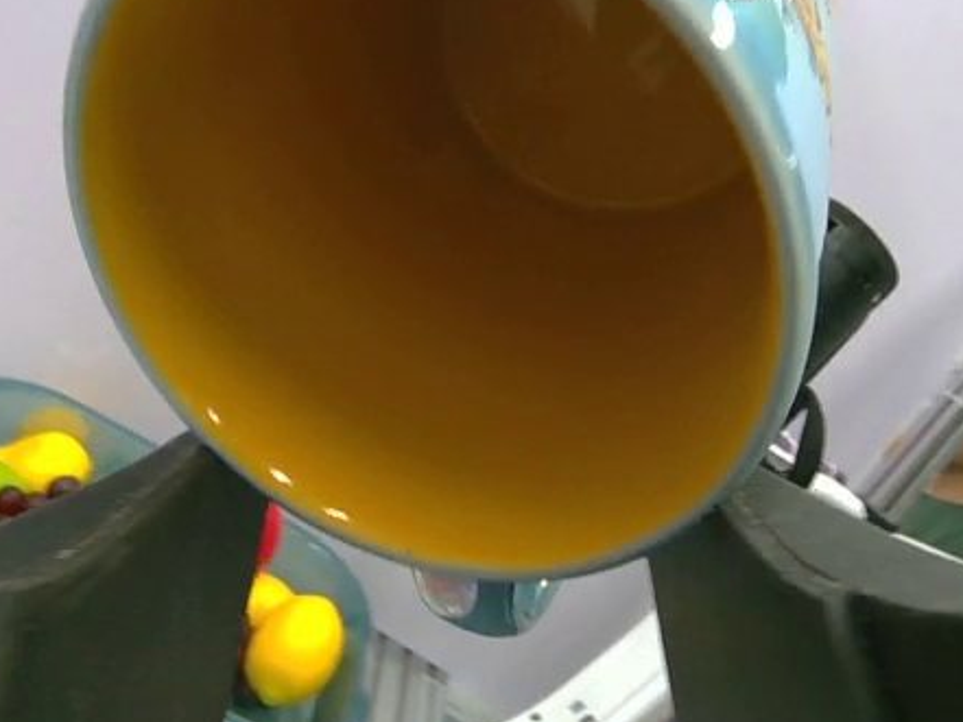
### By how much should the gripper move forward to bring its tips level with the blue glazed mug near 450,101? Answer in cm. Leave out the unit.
4.9

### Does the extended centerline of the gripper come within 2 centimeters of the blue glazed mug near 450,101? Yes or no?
no

